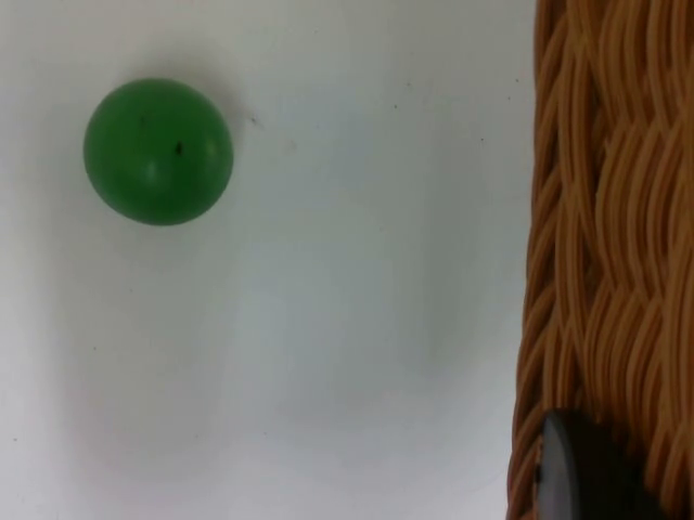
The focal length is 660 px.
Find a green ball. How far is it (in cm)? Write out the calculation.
Location: (158, 152)
Edges: (127, 215), (191, 88)
Span in the image = sqrt((191 - 127)**2 + (215 - 88)**2) = 142 px
Actual span ~ 4.3 cm
Depth = focal length * actual span / span in the image = 660 * 4.3 / 142 = 20.0 cm
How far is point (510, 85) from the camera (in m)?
0.30
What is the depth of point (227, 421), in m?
0.25
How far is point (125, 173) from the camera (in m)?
0.19
